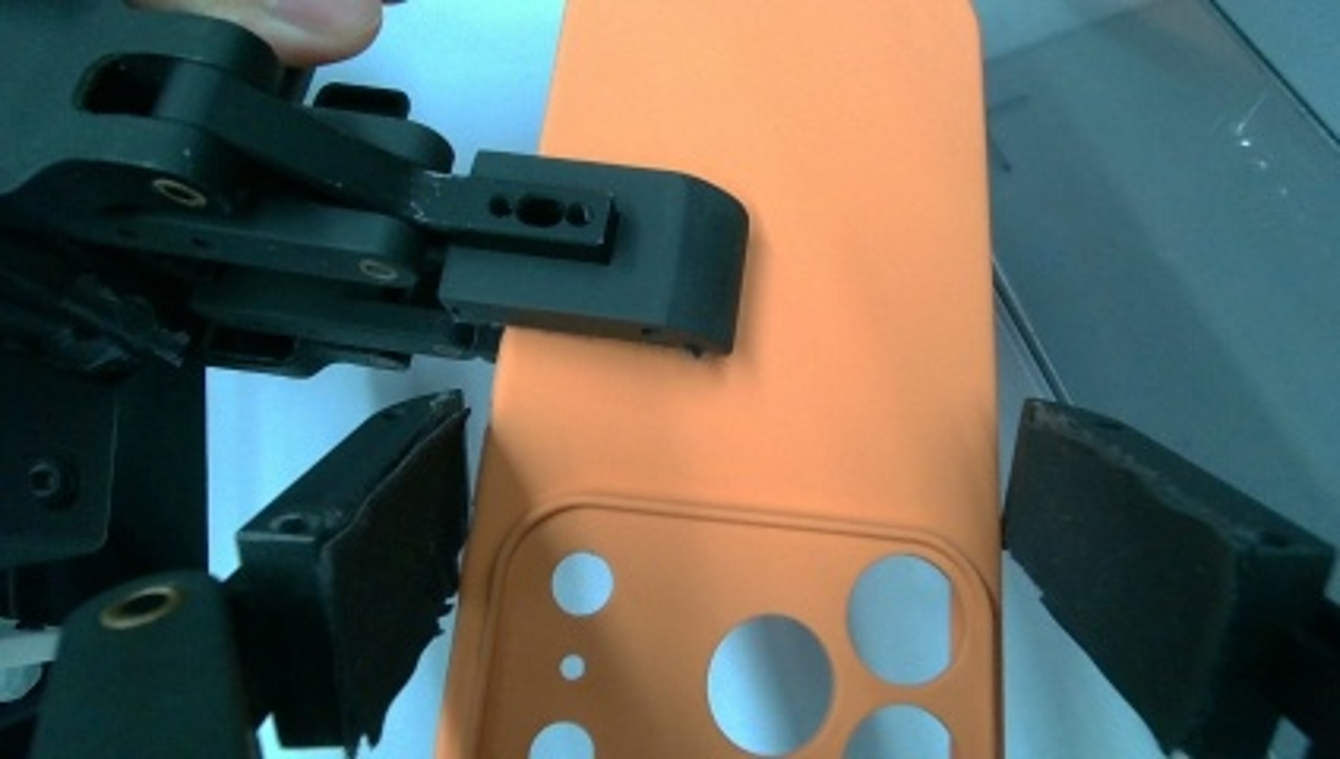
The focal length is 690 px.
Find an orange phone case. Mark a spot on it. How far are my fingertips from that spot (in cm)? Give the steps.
Where the fingertips would meet: pixel (723, 419), depth ≈ 11.2 cm
Orange phone case: pixel (769, 466), depth ≈ 8.2 cm
Forward = object depth - fingertip depth = 8.2 - 11.2 = -3.0 cm
Right of the fingertips ≈ 0.3 cm
Down from the fingertips ≈ 0.4 cm
Straight-line distance = sqrt(forward^2 + right^2 + down^2) = sqrt((-3.0)^2 + 0.3^2 + 0.4^2) = 3.0 cm
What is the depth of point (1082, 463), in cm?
7.3
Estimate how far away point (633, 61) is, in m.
0.096
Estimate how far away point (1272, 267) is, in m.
0.171
